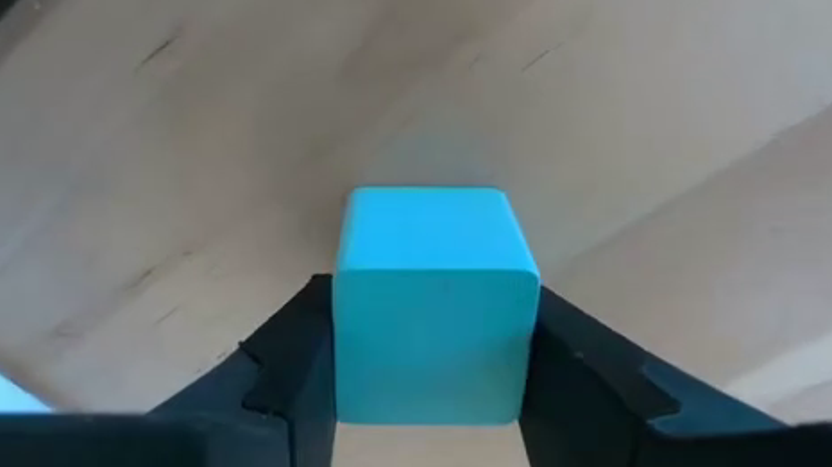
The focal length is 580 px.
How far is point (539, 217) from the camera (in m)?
0.117
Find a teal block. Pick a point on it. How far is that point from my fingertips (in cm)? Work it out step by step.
Where the fingertips would meet: at (427, 308), depth ≈ 11.0 cm
Teal block: at (437, 274), depth ≈ 8.4 cm
Ahead = object depth - fingertip depth = 8.4 - 11.0 = -2.6 cm
Right of the fingertips ≈ -0.1 cm
Down from the fingertips ≈ -0.9 cm
Straight-line distance = √(ahead² + right² + down²) = √((-2.6)² + (-0.1)² + (-0.9)²) = 2.8 cm
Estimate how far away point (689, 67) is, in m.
0.105
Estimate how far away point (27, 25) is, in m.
0.103
